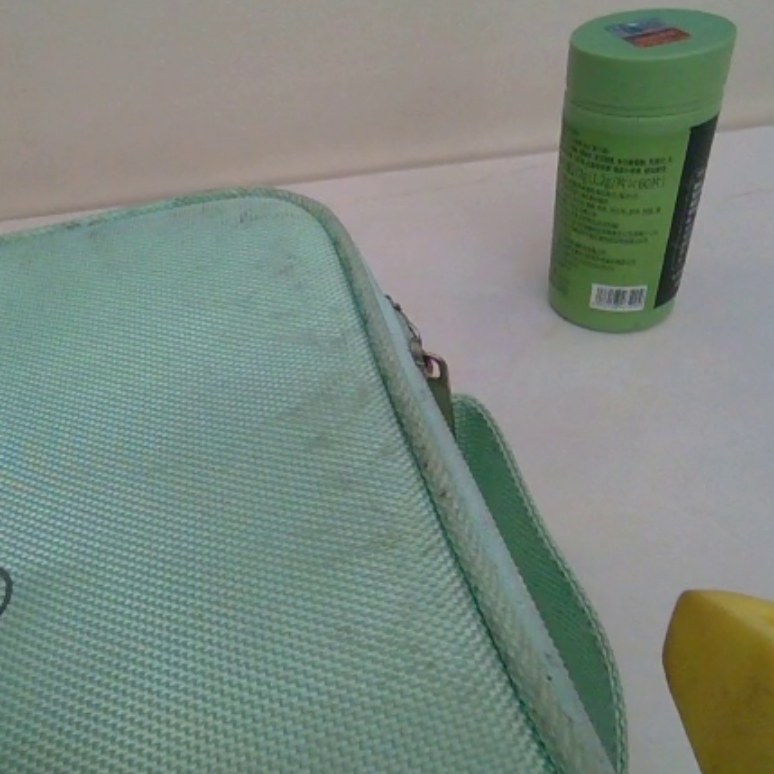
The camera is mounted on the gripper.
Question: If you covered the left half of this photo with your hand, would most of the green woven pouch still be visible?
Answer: No.

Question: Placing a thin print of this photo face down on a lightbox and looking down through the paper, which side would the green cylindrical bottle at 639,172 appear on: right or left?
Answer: Left.

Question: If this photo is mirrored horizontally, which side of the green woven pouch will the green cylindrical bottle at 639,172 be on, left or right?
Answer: Left.

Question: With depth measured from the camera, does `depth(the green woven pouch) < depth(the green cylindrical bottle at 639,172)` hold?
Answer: Yes.

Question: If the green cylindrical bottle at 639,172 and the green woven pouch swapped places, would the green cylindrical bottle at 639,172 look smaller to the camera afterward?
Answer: No.

